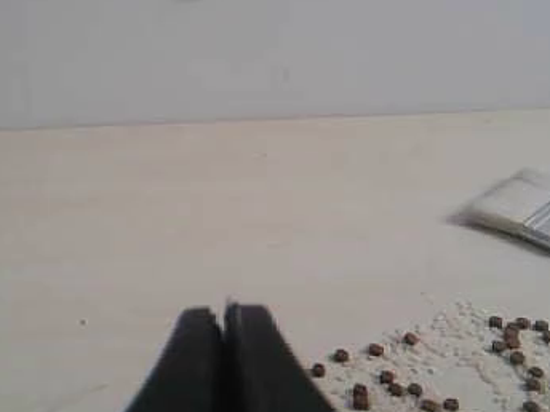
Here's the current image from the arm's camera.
tool-frame planar end effector move to the beans @ (531, 409): Right 16.2 cm and down 19.4 cm.
jaw tips to the beans @ (531, 409) forward along the tool axis: 23.5 cm.
